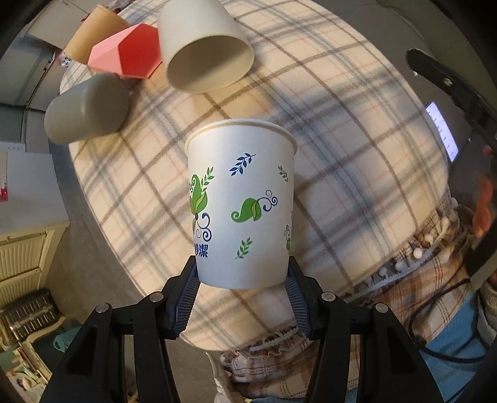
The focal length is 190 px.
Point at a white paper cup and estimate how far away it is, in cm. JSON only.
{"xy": [240, 204], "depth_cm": 8.5}
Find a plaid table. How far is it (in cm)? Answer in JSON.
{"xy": [341, 130], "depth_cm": 13.9}
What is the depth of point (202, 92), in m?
0.152
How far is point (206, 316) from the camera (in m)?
0.175
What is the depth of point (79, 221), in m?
0.818
